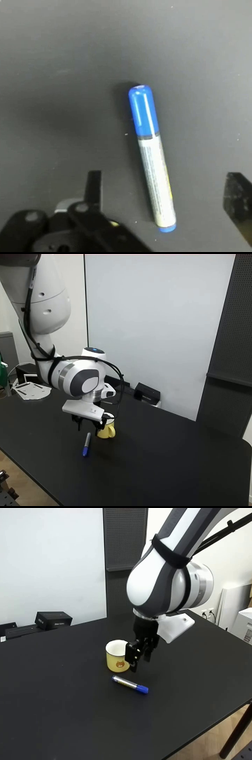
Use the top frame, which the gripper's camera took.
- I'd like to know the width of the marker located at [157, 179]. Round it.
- 2 cm
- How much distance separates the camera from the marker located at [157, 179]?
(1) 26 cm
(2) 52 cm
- (1) 26 cm
